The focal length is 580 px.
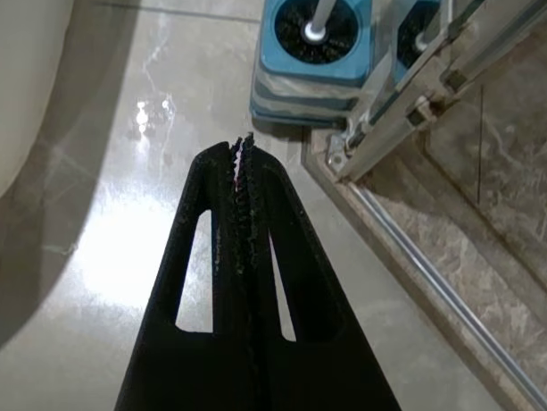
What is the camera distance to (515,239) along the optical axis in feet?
2.14

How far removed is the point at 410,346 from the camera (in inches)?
25.41

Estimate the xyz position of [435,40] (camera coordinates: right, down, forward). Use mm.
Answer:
(102, -108, 391)

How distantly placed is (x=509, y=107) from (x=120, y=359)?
0.52 metres

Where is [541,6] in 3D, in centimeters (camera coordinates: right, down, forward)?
(12.1, -9.2, 28.3)

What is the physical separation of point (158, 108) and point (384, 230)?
11.55 inches

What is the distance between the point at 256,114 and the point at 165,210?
0.488ft

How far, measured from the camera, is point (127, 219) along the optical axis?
2.102 feet

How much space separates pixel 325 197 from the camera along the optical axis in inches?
26.71

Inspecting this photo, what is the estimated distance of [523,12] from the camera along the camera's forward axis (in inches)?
11.63

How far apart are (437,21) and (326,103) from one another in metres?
0.20

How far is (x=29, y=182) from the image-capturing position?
64.3cm

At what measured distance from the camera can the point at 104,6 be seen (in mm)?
700

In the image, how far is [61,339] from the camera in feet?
2.00

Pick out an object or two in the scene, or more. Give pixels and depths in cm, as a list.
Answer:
- blue-grey square holder [314, 61]: 53.4 cm
